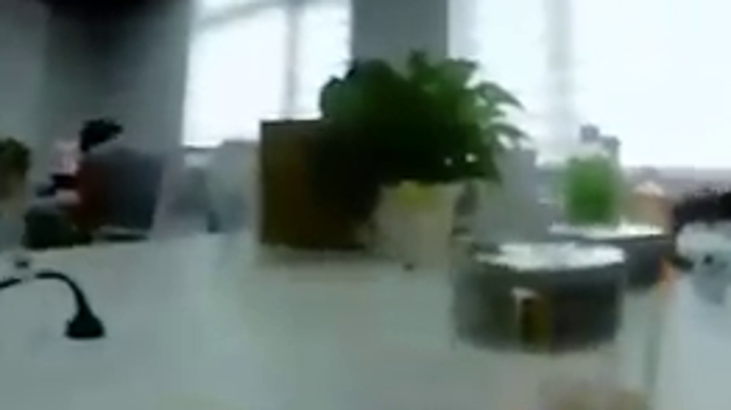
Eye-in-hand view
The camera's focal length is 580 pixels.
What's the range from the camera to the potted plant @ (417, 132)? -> I'd estimate 987mm.
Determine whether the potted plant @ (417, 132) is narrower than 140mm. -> nope
